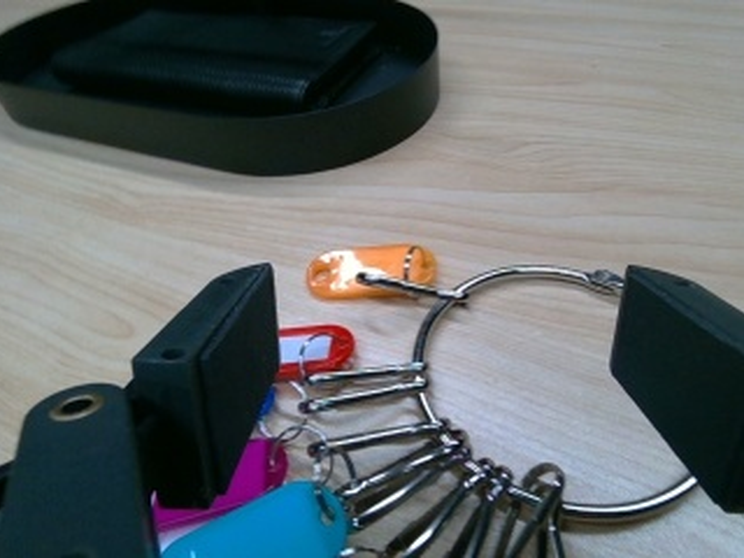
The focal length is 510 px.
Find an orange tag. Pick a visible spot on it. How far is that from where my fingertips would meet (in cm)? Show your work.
Where the fingertips would meet: at (443, 308), depth ≈ 11.2 cm
Orange tag: at (403, 261), depth ≈ 18.1 cm
Ahead = object depth - fingertip depth = 18.1 - 11.2 = 6.9 cm
Right of the fingertips ≈ -0.9 cm
Down from the fingertips ≈ -1.3 cm
Distance = √(ahead² + right² + down²) = √(6.9² + (-0.9)² + (-1.3)²) = 7.1 cm
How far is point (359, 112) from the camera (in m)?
0.23
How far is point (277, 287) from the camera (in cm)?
18.9
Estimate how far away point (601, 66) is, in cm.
29.4
